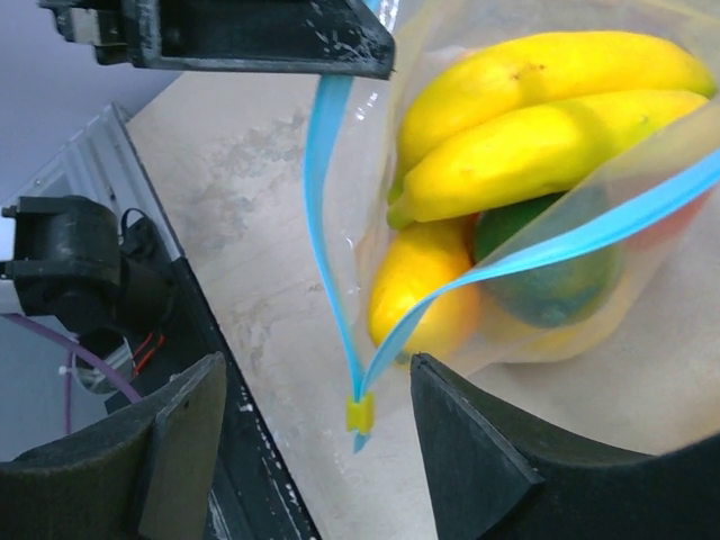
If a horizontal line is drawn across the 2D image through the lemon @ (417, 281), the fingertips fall below it.
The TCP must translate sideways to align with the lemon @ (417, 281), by 4.6 centimeters right.
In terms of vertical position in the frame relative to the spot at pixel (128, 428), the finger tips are further up.
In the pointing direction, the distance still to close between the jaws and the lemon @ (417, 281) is 7.2 centimeters.
